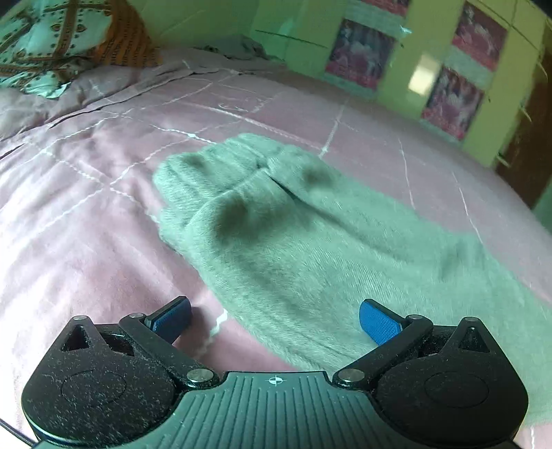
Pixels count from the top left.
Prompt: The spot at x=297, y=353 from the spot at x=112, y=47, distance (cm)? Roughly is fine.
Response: Roughly 62cm.

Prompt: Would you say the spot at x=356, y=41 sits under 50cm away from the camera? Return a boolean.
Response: false

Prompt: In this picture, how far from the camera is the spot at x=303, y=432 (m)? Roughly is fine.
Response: Maybe 0.04m.

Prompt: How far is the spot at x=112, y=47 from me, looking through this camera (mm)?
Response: Its depth is about 352mm.

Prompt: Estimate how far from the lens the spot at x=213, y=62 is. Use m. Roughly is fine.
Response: Depth: 0.63m.

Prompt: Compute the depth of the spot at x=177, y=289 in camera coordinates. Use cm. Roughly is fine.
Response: It's roughly 13cm from the lens.

